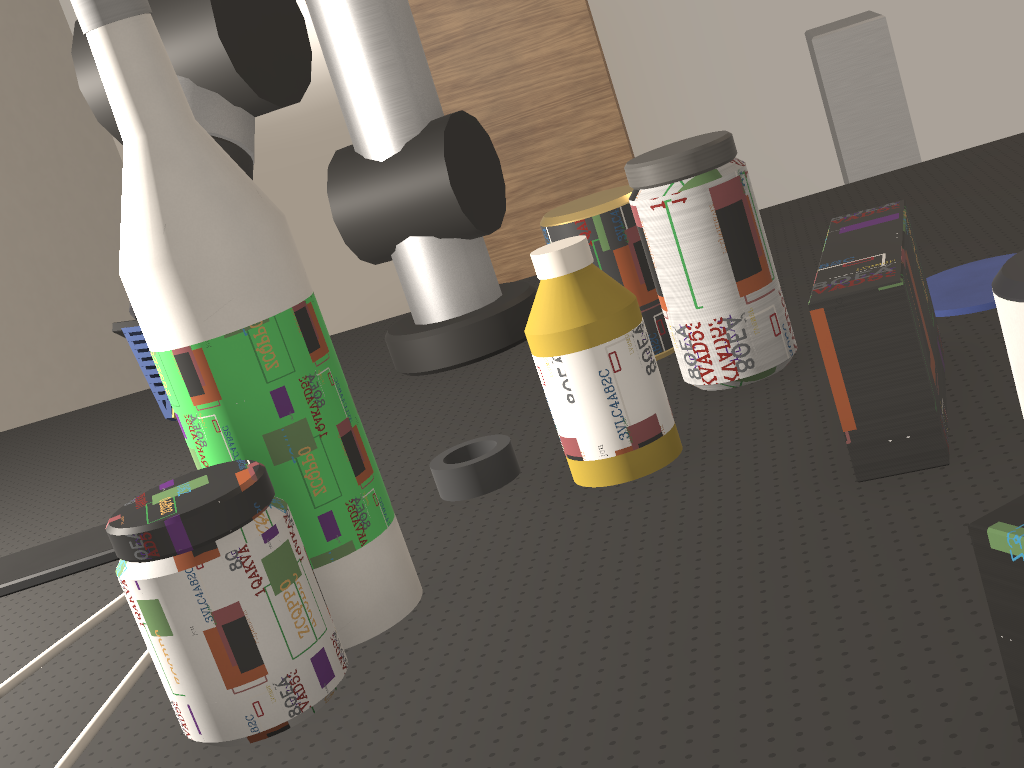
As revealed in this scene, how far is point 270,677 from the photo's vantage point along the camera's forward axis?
1.768ft

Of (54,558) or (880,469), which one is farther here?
(54,558)

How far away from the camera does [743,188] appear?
773 millimetres

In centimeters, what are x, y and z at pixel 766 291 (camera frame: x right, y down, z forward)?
(14.5, -5.3, 78.3)

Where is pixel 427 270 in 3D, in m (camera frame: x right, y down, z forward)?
(-0.067, -0.090, 1.084)

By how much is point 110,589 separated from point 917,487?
47.6cm

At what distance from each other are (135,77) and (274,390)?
142mm

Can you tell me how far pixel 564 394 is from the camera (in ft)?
2.28

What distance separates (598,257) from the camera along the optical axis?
2.906 ft

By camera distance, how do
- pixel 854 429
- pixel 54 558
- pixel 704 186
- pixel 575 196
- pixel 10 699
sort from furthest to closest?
pixel 575 196 → pixel 54 558 → pixel 704 186 → pixel 10 699 → pixel 854 429

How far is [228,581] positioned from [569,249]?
0.25 meters

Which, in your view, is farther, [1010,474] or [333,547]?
[333,547]

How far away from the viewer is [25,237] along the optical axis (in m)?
5.01

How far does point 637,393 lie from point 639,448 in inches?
1.11

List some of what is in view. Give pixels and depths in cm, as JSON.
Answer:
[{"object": "box", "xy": [881, 343], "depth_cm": 58.0}]

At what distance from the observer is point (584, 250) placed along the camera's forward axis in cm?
69.2

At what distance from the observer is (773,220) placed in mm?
1241

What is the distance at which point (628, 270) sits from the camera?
88.8cm
